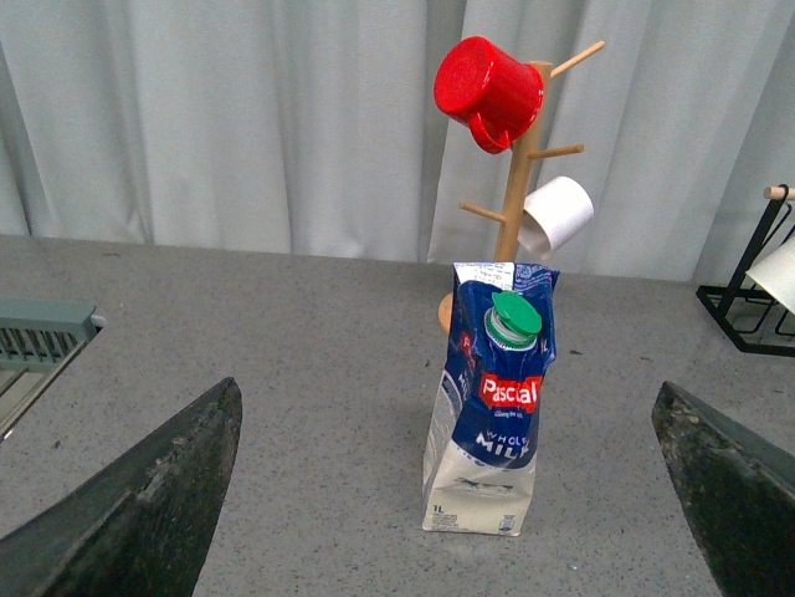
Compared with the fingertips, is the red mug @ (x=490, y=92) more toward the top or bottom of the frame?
top

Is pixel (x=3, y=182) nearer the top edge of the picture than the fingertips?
yes

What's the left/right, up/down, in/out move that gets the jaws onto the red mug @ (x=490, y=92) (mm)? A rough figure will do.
65 millimetres to the right; 17 millimetres up; 348 millimetres forward

